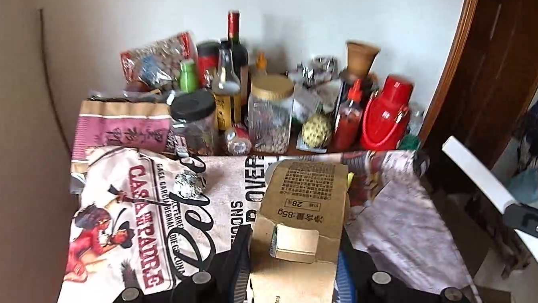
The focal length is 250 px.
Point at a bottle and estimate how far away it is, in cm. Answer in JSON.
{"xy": [226, 86], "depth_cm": 51.1}
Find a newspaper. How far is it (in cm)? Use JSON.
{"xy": [133, 234], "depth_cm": 36.3}
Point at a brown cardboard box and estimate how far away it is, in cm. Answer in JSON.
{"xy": [297, 229], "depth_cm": 10.1}
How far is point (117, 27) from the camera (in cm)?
51.1
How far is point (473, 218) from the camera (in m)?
1.296
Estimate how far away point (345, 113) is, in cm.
54.1
